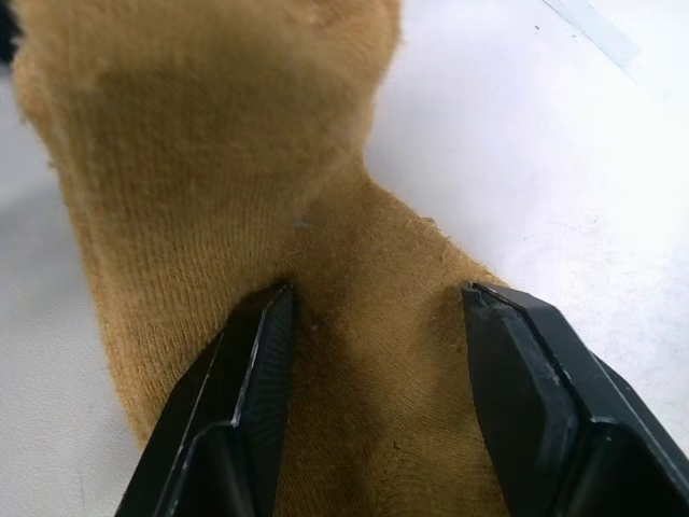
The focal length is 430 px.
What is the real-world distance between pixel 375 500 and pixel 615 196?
13.0cm

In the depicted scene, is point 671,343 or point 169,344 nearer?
point 169,344

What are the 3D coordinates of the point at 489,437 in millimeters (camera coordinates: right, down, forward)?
(26, 31, 74)

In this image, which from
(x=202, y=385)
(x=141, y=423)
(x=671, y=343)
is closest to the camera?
(x=202, y=385)

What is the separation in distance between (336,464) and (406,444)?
0.015 metres

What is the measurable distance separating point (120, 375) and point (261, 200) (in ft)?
0.150

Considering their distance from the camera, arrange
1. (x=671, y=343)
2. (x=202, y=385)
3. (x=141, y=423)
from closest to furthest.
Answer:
(x=202, y=385)
(x=141, y=423)
(x=671, y=343)

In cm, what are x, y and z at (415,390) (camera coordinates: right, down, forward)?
(1.6, 2.9, 9.2)

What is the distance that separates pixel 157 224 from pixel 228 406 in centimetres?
3.1

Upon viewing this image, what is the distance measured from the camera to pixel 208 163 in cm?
6.6

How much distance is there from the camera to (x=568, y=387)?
62mm

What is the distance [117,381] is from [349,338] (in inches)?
1.93

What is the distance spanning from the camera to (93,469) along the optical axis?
8.6 cm

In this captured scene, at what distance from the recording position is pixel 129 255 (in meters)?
0.073

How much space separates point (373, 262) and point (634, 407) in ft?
0.189

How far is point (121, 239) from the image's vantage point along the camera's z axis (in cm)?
7.1

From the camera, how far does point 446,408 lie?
0.090 meters

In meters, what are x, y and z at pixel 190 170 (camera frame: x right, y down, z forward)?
(-0.023, -0.014, 0.065)

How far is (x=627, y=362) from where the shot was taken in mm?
117

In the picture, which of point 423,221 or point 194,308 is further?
point 423,221

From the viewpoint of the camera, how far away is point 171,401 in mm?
64

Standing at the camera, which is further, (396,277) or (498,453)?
(396,277)

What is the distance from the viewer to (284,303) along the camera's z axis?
0.275ft
